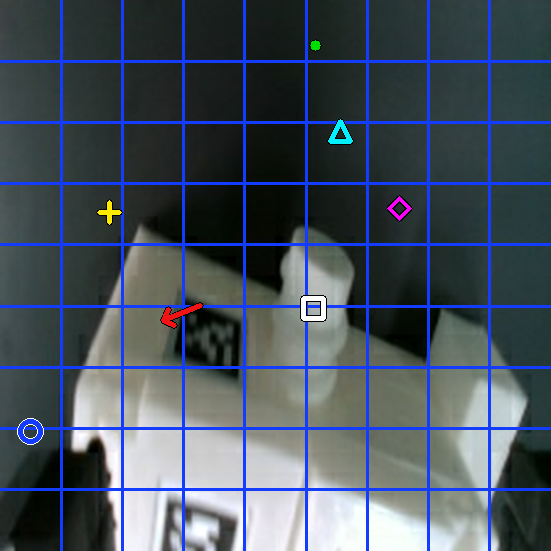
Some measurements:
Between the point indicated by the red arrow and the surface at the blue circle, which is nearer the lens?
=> point indicated by the red arrow
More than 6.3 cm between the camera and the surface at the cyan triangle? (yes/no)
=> Yes.
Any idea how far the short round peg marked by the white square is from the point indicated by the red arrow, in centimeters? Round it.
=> 5
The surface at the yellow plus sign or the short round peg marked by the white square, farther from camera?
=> surface at the yellow plus sign
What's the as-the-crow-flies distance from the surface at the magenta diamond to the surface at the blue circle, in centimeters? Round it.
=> 16
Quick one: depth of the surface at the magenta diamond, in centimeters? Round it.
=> 15
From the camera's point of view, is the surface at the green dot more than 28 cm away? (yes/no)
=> No.
